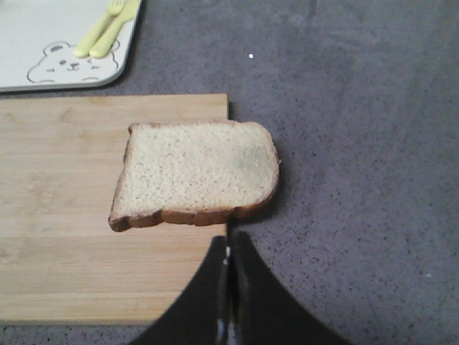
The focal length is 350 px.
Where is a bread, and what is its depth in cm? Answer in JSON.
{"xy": [195, 172], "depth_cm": 30.2}
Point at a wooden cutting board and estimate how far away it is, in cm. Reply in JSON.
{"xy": [70, 271], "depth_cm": 27.0}
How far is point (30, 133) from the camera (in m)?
0.365
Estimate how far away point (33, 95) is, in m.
0.424
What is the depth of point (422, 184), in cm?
32.2
